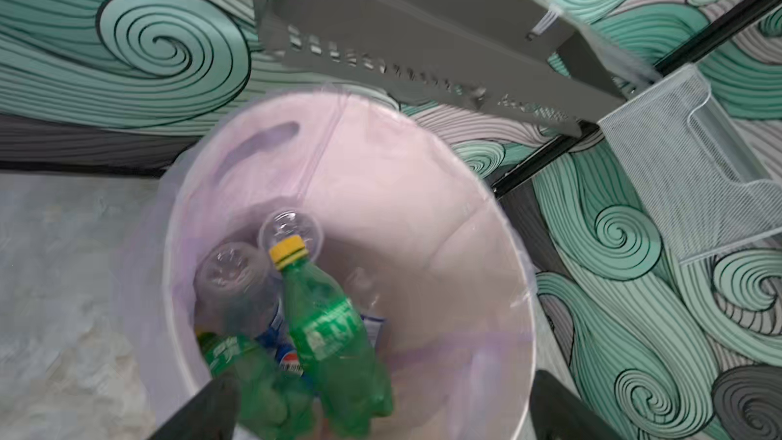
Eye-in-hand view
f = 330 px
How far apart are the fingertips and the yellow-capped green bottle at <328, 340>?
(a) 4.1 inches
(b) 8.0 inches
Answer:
b
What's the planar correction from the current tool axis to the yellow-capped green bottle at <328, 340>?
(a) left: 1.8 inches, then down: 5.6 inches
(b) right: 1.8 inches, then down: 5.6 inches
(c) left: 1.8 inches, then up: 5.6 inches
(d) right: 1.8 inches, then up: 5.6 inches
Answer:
a
